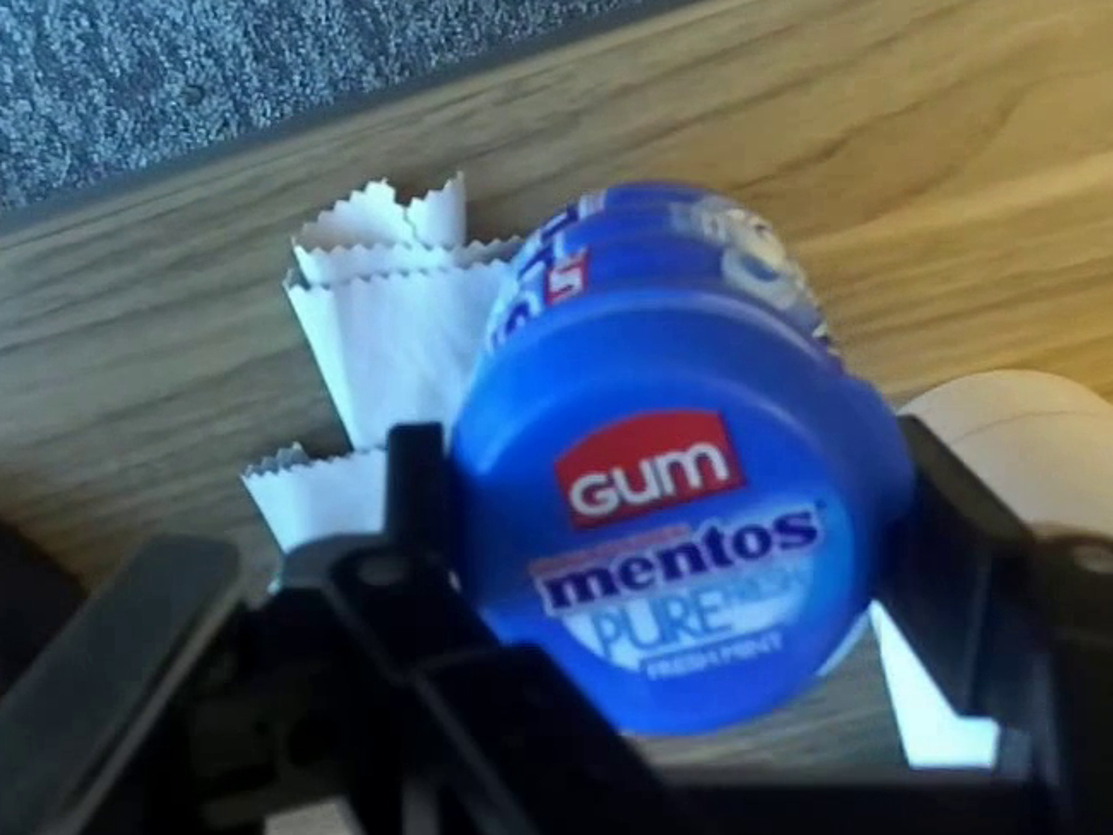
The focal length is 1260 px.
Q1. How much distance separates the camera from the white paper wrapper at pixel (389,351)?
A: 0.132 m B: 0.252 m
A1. B

